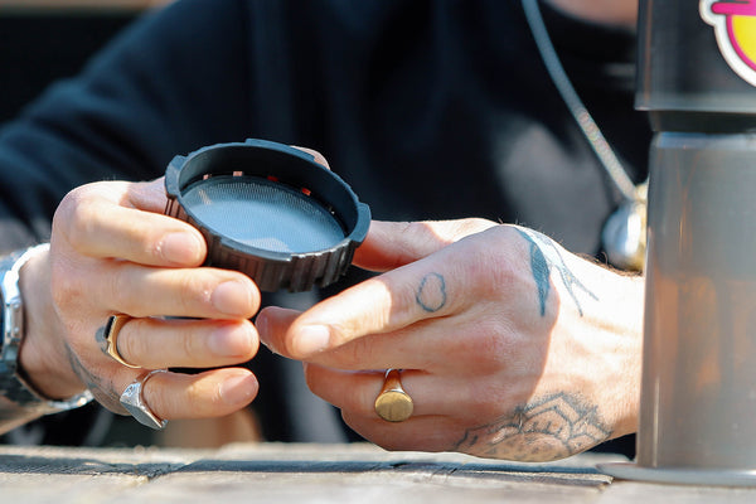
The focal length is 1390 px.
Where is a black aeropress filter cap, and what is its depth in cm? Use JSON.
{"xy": [269, 213], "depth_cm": 47.0}
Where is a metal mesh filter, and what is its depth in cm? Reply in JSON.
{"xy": [263, 214], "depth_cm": 46.8}
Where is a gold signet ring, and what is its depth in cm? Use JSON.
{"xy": [393, 400], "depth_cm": 48.6}
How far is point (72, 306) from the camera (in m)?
0.503
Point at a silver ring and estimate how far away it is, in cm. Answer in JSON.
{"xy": [140, 405], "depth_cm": 48.9}
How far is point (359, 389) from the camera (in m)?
0.485
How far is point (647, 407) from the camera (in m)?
0.419
